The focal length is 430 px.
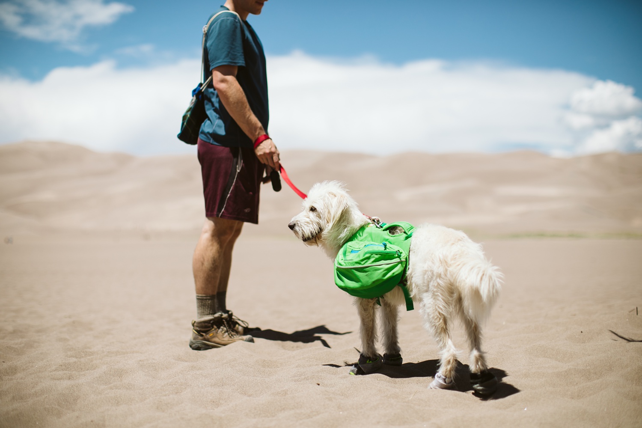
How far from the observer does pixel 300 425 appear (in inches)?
92.0

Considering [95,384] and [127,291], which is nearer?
[95,384]

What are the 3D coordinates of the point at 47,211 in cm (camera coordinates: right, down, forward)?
(-3087, -27, 4847)

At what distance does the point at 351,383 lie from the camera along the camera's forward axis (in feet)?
9.57

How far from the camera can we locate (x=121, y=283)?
9562 millimetres

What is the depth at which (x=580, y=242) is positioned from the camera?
69.3ft

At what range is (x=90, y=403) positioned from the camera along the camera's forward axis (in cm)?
272

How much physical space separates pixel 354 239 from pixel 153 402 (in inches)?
69.6

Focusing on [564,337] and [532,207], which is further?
[532,207]

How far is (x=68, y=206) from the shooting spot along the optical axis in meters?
49.7

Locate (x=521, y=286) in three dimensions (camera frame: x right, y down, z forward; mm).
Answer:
(3853, 1399, 8227)

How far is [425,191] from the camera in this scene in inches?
2051

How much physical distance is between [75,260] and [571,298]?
15.3 m

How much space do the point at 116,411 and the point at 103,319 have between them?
3.35 metres

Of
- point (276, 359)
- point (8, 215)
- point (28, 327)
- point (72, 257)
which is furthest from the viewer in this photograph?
point (8, 215)

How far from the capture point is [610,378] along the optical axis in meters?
2.80

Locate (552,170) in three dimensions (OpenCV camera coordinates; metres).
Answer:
(32.17, -6.09, 59.56)

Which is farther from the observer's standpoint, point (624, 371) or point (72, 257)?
point (72, 257)

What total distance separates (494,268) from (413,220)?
33683 mm

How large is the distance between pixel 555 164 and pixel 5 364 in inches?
2775

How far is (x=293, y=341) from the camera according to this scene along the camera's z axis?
14.2ft

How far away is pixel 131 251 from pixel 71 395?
18.0 meters

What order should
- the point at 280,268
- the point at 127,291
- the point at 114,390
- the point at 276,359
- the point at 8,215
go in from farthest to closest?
1. the point at 8,215
2. the point at 280,268
3. the point at 127,291
4. the point at 276,359
5. the point at 114,390
